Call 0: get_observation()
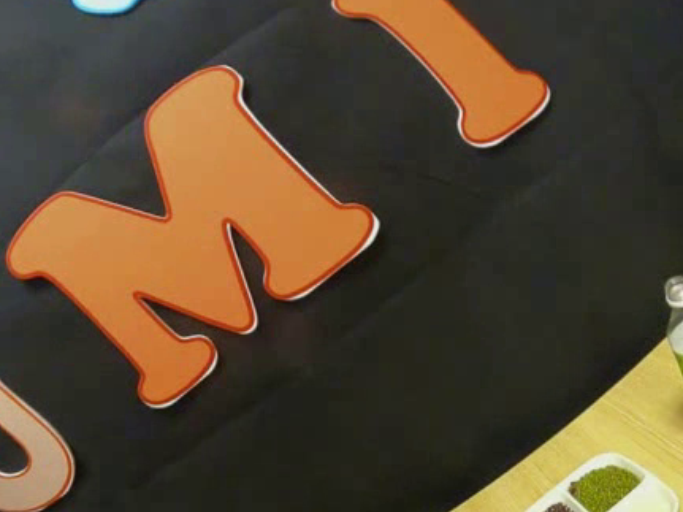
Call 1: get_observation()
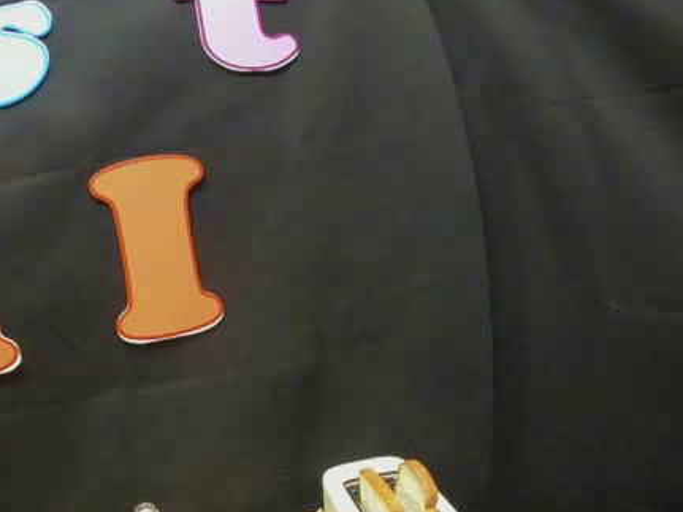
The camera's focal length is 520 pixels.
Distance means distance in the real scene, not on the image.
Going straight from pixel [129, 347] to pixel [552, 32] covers 36.1 inches.
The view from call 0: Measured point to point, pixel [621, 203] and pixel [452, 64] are 12.3 inches apart.
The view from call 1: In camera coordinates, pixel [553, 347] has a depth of 32.3 inches.
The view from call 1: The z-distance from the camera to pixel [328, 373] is 32.8 inches.
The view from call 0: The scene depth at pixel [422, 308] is 24.4 inches.
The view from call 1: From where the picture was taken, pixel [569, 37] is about 28.1 inches away.
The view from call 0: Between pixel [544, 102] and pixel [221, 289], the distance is 19.9 inches.
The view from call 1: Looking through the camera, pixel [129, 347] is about 28.1 inches away.
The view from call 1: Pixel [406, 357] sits 35.0 inches from the camera.
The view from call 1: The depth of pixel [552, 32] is 29.1 inches.
